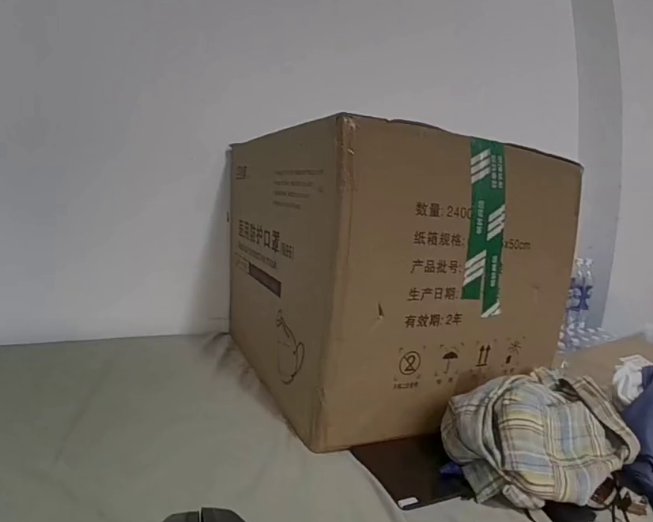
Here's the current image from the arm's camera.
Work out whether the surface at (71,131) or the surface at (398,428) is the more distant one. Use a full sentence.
Between the surface at (71,131) and the surface at (398,428), the greater distance from the camera belongs to the surface at (71,131).
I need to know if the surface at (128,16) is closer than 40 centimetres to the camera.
nope
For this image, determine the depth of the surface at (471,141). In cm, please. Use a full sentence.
From the lens, the surface at (471,141) is about 70.9 centimetres away.
